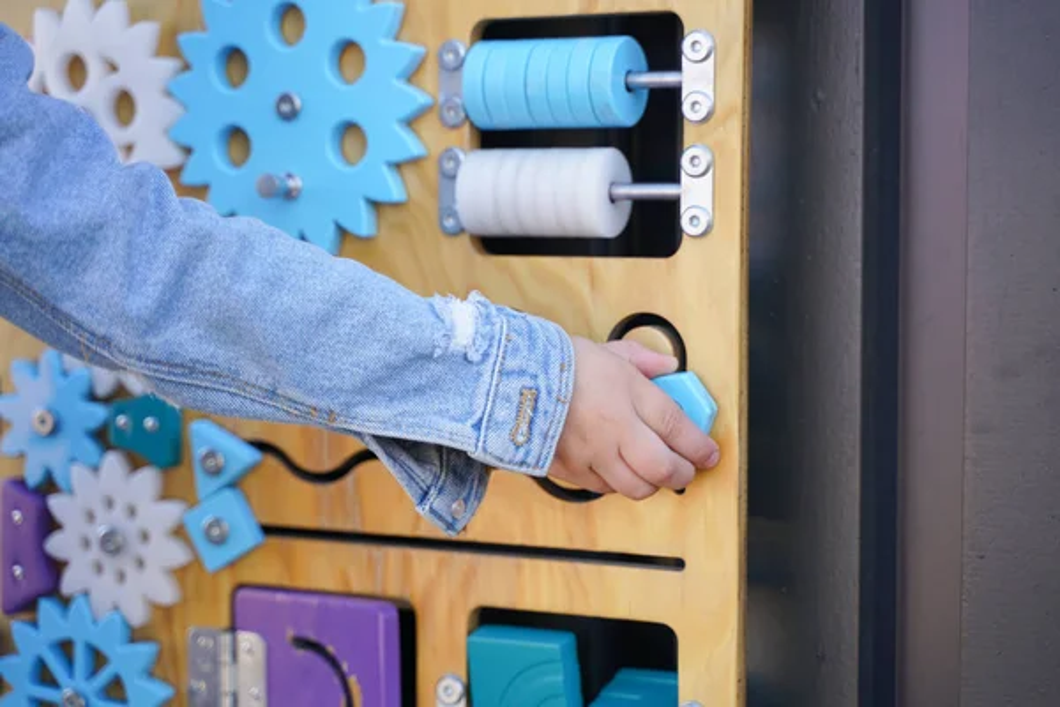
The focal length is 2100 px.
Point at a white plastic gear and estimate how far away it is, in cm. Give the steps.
Location: (117, 539)
Endpoints: (105, 453), (142, 624)
Size in pixels = √((142 - 105)² + (624 - 453)²) = 175 px
Actual size ≈ 9.6 cm
Depth = focal length · actual size / size in pixels = 2100 · 9.6 / 175 = 115.2 cm
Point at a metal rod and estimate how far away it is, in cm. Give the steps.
Location: (645, 191)
Endpoints: (610, 193), (679, 191)
Size in pixels = √((679 - 610)² + (193 - 191)²) = 69 px
Actual size ≈ 3.3 cm
Depth = focal length · actual size / size in pixels = 2100 · 3.3 / 69 = 100.4 cm
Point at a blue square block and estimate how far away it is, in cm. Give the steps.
Location: (223, 529)
Endpoints: (207, 570), (239, 492)
Size in pixels = √((239 - 207)² + (570 - 492)²) = 84 px
Actual size ≈ 4.5 cm
Depth = focal length · actual size / size in pixels = 2100 · 4.5 / 84 = 112.5 cm
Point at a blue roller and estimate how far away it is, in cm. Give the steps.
Location: (553, 83)
Endpoints: (463, 85), (647, 69)
Size in pixels = √((647 - 463)² + (85 - 69)²) = 185 px
Actual size ≈ 8.9 cm
Depth = focal length · actual size / size in pixels = 2100 · 8.9 / 185 = 101.0 cm
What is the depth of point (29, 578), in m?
1.169
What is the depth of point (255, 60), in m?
1.096
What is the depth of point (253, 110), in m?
1.099
